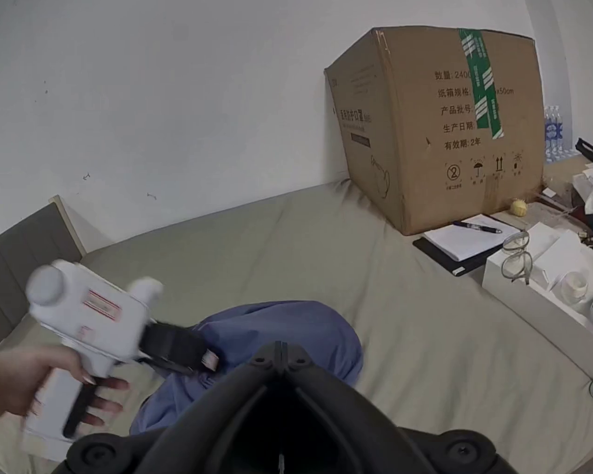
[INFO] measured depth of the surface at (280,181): 46.3 inches
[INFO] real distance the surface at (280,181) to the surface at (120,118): 32.3 inches
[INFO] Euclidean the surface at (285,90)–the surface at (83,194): 45.5 inches
